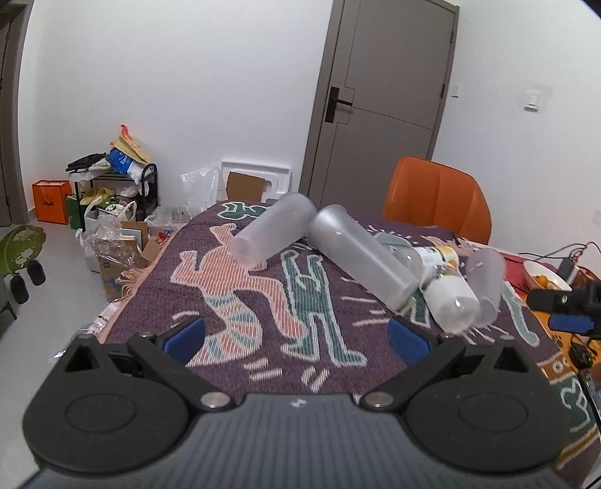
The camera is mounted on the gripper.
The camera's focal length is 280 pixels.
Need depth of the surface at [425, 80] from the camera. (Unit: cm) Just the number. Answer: 142.5
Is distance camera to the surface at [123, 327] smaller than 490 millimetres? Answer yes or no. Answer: yes
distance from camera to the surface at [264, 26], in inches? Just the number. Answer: 49.2
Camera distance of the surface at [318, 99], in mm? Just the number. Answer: 1495
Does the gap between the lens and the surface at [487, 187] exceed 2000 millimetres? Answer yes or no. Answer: no
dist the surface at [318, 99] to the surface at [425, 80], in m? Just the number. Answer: 0.727
